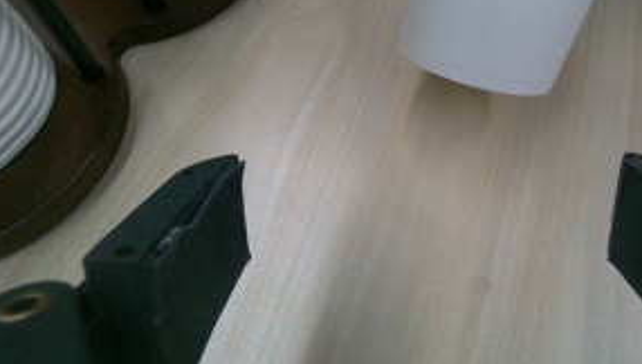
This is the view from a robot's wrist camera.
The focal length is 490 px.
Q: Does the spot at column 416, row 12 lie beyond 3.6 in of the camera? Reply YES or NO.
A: YES
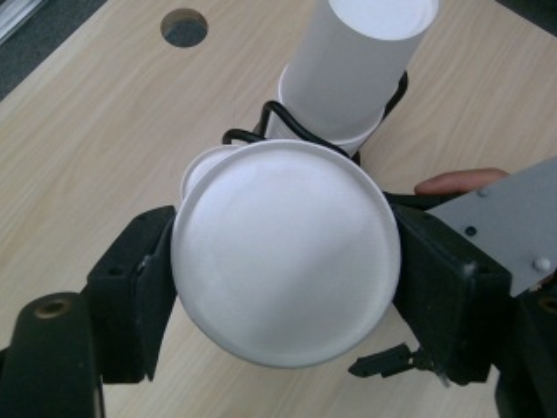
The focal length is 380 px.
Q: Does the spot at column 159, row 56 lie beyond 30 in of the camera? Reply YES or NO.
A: NO
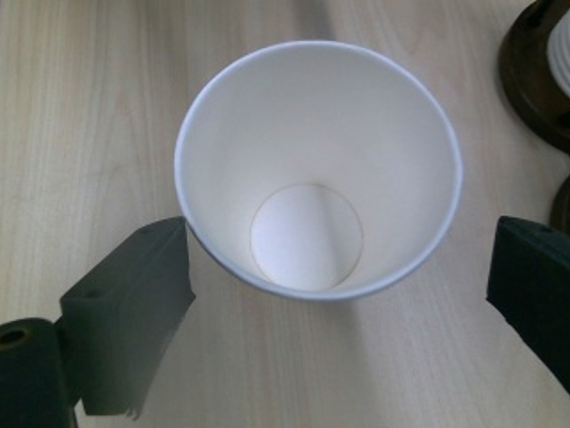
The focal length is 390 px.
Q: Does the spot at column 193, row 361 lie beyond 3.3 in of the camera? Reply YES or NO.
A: YES
